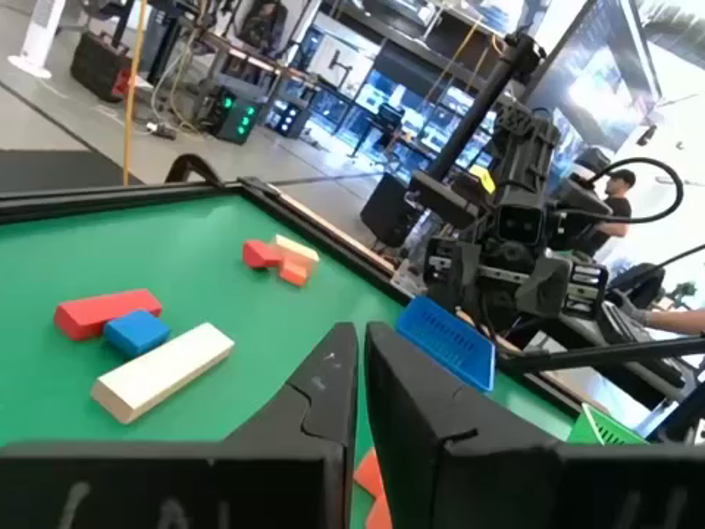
How about the blue block located at (137, 331), does it exceed 5cm across?
No
Camera distance of the red block located at (81, 316) in centimetres? Use a full sentence.
The distance from the camera to the red block located at (81, 316) is 30.9cm.
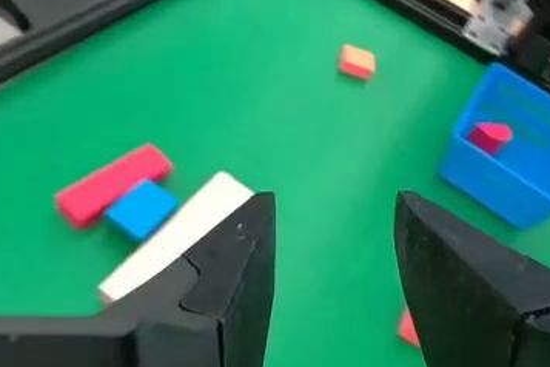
Camera distance of the red block located at (85, 199) in centimetres? Use a full sentence.
The distance from the camera to the red block located at (85, 199) is 31.6cm.
